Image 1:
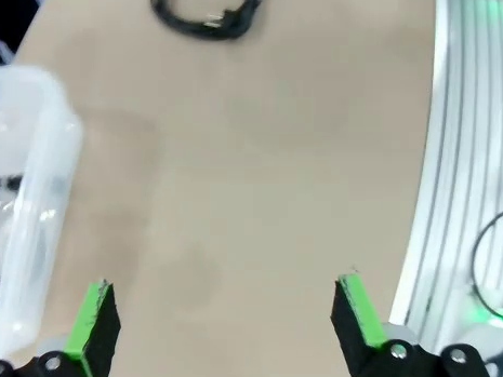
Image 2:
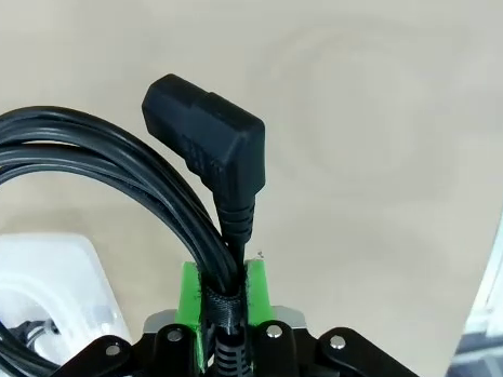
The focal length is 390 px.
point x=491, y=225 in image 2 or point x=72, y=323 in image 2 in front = Point x=72, y=323 in image 2
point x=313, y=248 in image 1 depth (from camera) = 17 in
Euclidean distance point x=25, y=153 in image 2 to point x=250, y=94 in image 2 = 9 in
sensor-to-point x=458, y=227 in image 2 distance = 14 in
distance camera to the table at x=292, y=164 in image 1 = 17 in
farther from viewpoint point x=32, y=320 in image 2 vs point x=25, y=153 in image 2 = Point x=32, y=320 in image 2
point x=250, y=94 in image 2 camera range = 12 in
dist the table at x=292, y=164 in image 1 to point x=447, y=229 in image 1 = 12 in
